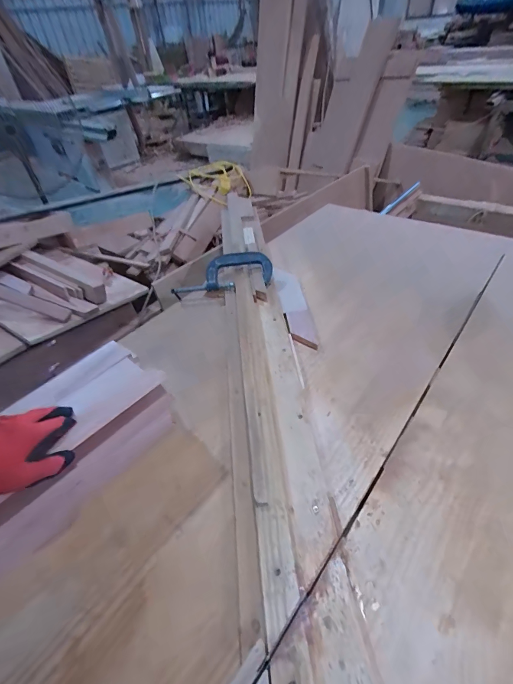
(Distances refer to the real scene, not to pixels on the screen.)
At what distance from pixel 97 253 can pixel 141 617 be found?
1354mm

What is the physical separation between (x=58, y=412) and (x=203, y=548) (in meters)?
0.278

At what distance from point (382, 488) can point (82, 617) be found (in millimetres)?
422

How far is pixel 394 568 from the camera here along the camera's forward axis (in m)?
0.418

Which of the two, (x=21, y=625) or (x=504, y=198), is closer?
(x=21, y=625)

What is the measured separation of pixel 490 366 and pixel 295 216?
126.0 centimetres

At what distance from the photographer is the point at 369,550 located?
43.6 centimetres

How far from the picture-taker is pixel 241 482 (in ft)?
1.669

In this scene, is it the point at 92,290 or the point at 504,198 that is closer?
the point at 92,290

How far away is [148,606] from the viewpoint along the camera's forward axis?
41.6cm

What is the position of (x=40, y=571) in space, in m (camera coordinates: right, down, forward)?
(-0.280, 0.298, 0.437)

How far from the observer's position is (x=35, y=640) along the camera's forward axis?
0.397m

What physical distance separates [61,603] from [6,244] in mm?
1177

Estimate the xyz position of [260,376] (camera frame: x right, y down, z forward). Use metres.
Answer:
(0.008, 0.066, 0.639)

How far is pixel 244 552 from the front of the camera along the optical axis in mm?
443

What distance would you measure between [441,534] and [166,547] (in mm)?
367

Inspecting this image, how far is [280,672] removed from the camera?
0.330 m

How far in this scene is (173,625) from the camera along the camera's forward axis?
39.7cm

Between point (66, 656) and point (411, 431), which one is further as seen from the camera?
point (411, 431)

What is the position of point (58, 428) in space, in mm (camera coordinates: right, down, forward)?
(-265, 116, 451)

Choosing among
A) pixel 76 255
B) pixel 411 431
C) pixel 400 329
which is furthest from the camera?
pixel 76 255

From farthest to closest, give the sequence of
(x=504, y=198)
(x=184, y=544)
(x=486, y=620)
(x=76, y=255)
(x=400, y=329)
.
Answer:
1. (x=504, y=198)
2. (x=76, y=255)
3. (x=400, y=329)
4. (x=184, y=544)
5. (x=486, y=620)

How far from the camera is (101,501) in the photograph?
49.1 centimetres
